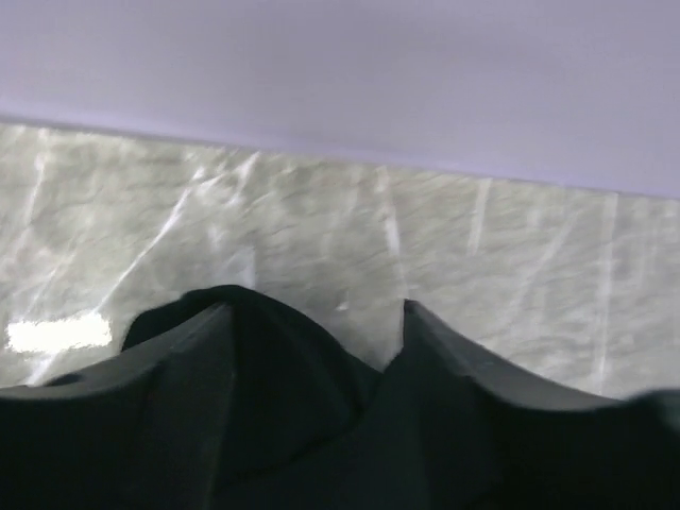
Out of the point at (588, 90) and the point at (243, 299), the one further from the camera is the point at (588, 90).
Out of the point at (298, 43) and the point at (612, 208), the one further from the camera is the point at (612, 208).
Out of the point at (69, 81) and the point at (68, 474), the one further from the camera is the point at (69, 81).
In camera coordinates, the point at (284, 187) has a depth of 25.3 cm.
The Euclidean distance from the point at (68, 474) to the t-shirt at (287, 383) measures 17.7 cm.
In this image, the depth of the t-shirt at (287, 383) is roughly 23.2 cm.
